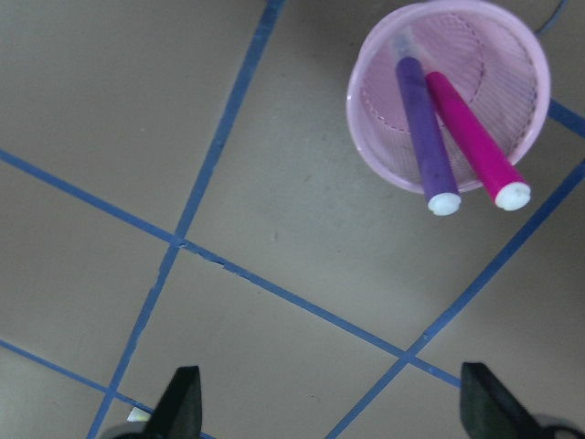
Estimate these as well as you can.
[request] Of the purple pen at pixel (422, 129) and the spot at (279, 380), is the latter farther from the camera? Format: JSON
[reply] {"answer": true}
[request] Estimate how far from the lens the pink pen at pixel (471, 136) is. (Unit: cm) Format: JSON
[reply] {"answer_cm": 24.4}
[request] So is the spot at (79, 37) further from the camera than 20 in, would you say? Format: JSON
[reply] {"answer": false}
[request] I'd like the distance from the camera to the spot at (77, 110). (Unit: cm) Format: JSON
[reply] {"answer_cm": 40.0}
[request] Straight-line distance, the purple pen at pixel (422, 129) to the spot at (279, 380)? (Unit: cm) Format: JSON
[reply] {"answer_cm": 35.5}
